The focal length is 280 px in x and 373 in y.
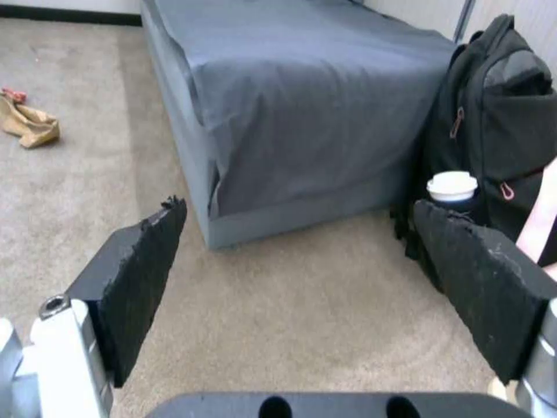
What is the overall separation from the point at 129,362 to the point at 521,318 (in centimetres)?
10.8

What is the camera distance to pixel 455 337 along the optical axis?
21.62 inches

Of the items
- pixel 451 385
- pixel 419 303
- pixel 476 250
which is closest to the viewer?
pixel 476 250

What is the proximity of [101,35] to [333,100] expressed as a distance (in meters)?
1.440

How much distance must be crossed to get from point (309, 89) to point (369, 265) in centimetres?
33.7

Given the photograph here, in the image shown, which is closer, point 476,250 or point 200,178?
point 476,250

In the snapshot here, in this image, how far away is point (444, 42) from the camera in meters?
0.761

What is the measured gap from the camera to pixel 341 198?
674 millimetres

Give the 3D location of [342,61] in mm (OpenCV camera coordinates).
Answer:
(111, -198, 505)

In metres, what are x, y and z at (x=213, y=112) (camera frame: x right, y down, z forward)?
(-0.093, -0.102, 0.396)

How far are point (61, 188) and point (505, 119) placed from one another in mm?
946

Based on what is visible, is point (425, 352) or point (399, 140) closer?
point (425, 352)

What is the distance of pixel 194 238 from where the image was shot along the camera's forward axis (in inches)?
24.12

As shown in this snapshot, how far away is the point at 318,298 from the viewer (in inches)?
21.98

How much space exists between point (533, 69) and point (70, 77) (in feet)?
4.489

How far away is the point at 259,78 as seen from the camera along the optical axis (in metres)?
0.419

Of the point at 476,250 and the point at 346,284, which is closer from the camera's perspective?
the point at 476,250

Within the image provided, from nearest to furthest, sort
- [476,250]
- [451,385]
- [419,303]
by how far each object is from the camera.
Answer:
[476,250]
[451,385]
[419,303]

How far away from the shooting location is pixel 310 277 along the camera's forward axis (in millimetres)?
588

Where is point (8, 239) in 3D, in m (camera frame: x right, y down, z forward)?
(-0.522, 0.043, 0.540)

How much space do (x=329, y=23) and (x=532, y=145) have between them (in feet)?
1.555

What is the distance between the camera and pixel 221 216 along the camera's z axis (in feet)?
1.550

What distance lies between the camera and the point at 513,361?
0.076m
